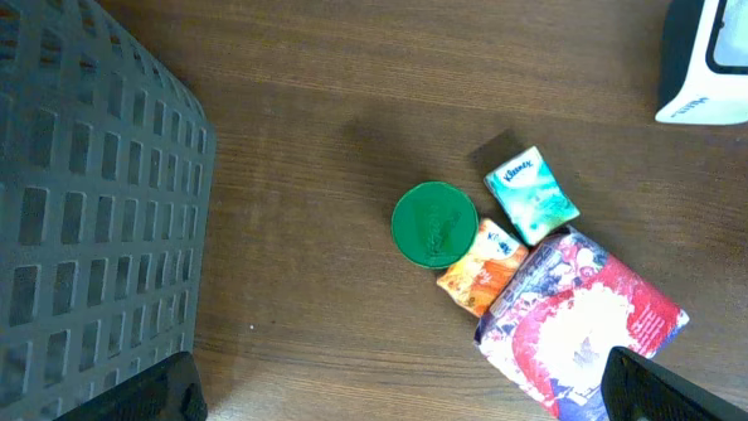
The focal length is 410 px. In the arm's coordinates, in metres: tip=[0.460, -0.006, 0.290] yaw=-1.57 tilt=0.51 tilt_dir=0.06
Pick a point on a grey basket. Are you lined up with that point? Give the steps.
Grey basket: pixel (107, 138)
Spot straight below the gripper: (413, 278)
Error right in the picture: about -0.181 m
Error up in the picture: about 0.093 m
Picture right, in the arm's axes = (cos(yaw), sin(yaw)) = (cos(-1.57), sin(-1.57)) = (0.001, -1.000)
Picture up, in the arm's axes = (-sin(yaw), cos(yaw)) = (1.000, 0.001)
Move = error right * picture right + error up * picture up = -0.181 * (0.001, -1.000) + 0.093 * (1.000, 0.001) = (0.093, 0.181) m
New position = tip + move = (0.460, -0.006) + (0.093, 0.181) = (0.553, 0.175) m
Length of the move = sqrt(0.093^2 + 0.181^2) = 0.203 m
Lined up (within 0.02 m)? 0.203 >= 0.02, so no
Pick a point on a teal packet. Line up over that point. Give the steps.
Teal packet: pixel (521, 183)
Spot straight below the gripper: (413, 278)
Error right in the picture: about 0.095 m
Error up in the picture: about 0.087 m
Picture right, in the arm's axes = (cos(yaw), sin(yaw)) = (cos(-1.57), sin(-1.57)) = (0.001, -1.000)
Picture up, in the arm's axes = (-sin(yaw), cos(yaw)) = (1.000, 0.001)
Move = error right * picture right + error up * picture up = 0.095 * (0.001, -1.000) + 0.087 * (1.000, 0.001) = (0.087, -0.095) m
New position = tip + move = (0.460, -0.006) + (0.087, -0.095) = (0.547, -0.101) m
Length of the move = sqrt(0.087^2 + (-0.095)^2) = 0.129 m
Already lined up (within 0.02 m)? 0.129 >= 0.02, so no
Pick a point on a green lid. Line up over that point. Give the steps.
Green lid: pixel (435, 218)
Spot straight below the gripper: (413, 278)
Error right in the picture: about 0.016 m
Error up in the picture: about 0.052 m
Picture right, in the arm's axes = (cos(yaw), sin(yaw)) = (cos(-1.57), sin(-1.57)) = (0.001, -1.000)
Picture up, in the arm's axes = (-sin(yaw), cos(yaw)) = (1.000, 0.001)
Move = error right * picture right + error up * picture up = 0.016 * (0.001, -1.000) + 0.052 * (1.000, 0.001) = (0.052, -0.016) m
New position = tip + move = (0.460, -0.006) + (0.052, -0.016) = (0.512, -0.022) m
Length of the move = sqrt(0.052^2 + (-0.016)^2) = 0.054 m
Already lined up (within 0.02 m)? 0.054 >= 0.02, so no
